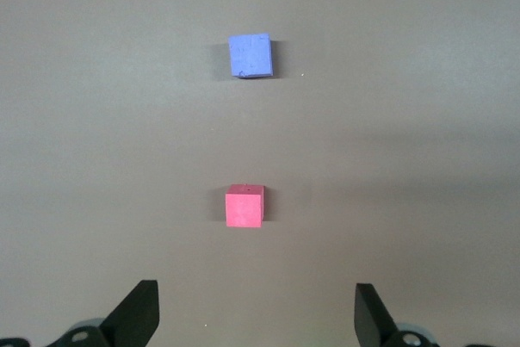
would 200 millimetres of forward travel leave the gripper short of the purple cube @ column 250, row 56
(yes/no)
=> Yes
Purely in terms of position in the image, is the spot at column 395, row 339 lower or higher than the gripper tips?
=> The spot at column 395, row 339 is lower in the image.
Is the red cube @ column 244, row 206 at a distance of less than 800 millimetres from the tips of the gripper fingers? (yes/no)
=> Yes
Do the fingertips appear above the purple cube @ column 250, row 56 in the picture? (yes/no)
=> No.
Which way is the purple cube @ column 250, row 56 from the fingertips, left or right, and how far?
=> Just about 33 millimetres to the left.
